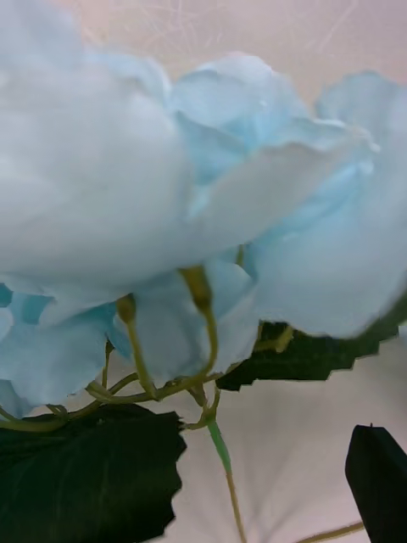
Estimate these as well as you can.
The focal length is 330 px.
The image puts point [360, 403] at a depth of 18.1 cm.
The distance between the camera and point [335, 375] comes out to 17.2 cm.
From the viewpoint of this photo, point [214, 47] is 11.9 cm away.
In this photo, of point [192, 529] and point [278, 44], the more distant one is point [192, 529].
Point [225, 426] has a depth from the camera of 17.0 cm.
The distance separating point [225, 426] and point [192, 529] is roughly 7.3 cm.
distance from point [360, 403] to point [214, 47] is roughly 18.5 cm
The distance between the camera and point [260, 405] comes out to 17.0 cm.
